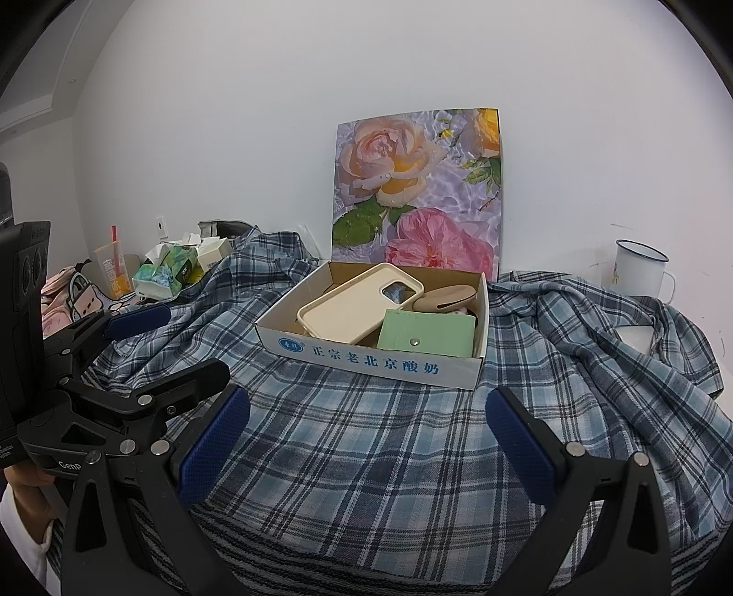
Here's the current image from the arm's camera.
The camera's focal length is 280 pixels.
In terms of distance to the camera, between the point at (293, 386) and the point at (416, 519) the larger belongs to the point at (293, 386).
From the viewpoint of this photo, the point at (489, 289) is 0.374 metres away.
The nearer to the camera, of the point at (532, 149) and the point at (306, 470), is the point at (306, 470).
Between the point at (300, 440) and the point at (332, 293), the greater distance from the camera belongs to the point at (332, 293).
The 3D distance between the point at (300, 440) and the point at (332, 293) comes to 0.176 metres.
